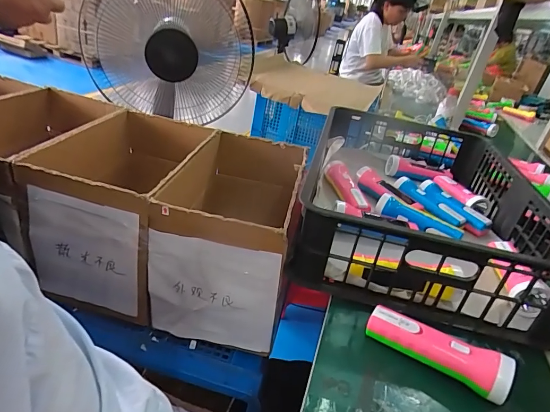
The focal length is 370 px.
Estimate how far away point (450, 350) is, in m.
0.433
